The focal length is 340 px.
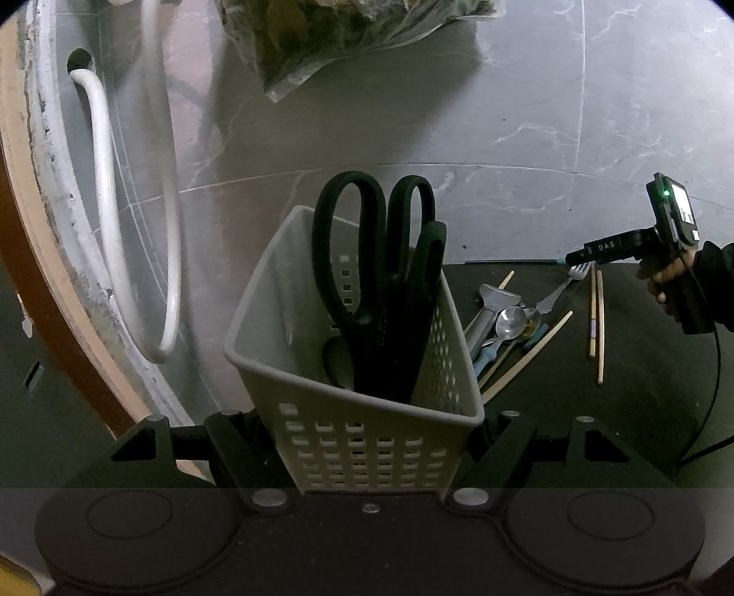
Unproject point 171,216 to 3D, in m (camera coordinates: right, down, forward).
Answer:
(-0.237, -0.115, 0.348)

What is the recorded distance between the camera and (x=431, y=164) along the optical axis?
37.2cm

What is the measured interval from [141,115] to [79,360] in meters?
0.338

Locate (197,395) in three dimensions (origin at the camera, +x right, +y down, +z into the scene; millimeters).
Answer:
(-315, 149, 556)

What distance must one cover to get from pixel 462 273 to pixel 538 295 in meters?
0.102

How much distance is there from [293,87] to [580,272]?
1.399ft

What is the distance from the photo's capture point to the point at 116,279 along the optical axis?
0.222 metres

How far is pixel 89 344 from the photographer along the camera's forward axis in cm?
33.7

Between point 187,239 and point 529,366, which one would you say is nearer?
point 529,366

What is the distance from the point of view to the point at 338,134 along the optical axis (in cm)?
34.7

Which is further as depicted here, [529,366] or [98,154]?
[529,366]

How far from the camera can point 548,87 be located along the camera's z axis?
30.5 centimetres

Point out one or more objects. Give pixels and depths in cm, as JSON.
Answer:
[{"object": "dark mat", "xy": [642, 390], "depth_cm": 25.8}]

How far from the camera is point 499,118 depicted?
0.335 meters

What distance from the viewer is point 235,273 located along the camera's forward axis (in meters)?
0.450

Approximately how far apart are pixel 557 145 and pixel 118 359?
0.638 m

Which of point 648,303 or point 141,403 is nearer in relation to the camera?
point 648,303

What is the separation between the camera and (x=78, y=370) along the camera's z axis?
14.28 inches
